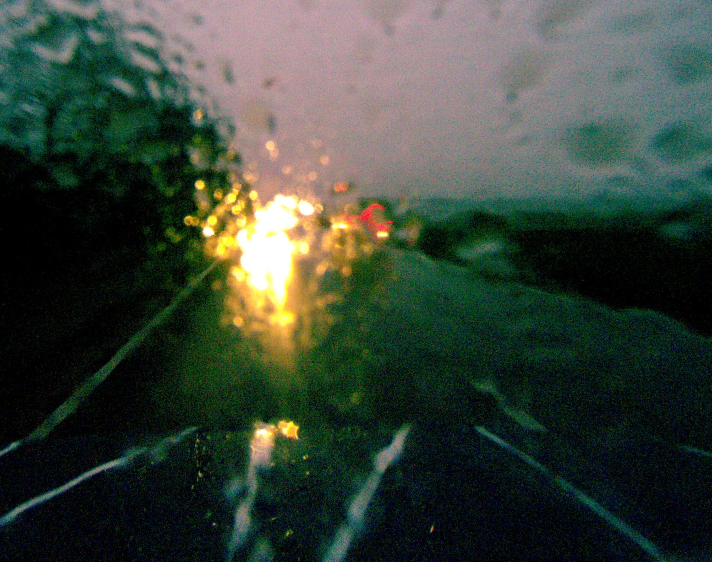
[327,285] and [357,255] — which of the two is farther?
[357,255]

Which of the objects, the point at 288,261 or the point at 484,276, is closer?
the point at 484,276

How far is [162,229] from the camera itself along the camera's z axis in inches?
1149

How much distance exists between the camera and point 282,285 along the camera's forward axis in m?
9.32

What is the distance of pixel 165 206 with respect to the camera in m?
32.7

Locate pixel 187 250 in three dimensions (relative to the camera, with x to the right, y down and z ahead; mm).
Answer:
(-8869, -1483, 20711)

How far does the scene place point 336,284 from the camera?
9.42 metres

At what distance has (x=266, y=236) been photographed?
94.0 feet

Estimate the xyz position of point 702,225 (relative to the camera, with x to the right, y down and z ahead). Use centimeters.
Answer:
(3408, -611, 5031)

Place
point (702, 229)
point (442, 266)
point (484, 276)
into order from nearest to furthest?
point (484, 276) → point (442, 266) → point (702, 229)

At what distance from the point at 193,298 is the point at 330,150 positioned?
652 centimetres

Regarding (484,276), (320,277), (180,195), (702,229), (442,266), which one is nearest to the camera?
(320,277)

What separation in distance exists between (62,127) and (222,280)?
16.9 meters

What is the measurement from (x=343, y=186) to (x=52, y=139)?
19.8 metres

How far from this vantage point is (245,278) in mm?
10392

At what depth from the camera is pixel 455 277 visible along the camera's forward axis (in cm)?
1139

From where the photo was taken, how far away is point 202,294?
8.44 metres

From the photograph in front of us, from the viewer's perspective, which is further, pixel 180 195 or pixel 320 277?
pixel 180 195

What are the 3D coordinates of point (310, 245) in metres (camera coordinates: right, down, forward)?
(-2.19, -1.60, 19.52)

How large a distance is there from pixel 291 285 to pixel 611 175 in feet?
24.7

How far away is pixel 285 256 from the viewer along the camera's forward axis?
15044mm

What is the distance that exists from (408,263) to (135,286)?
8.21 metres

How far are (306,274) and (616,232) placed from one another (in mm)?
38850
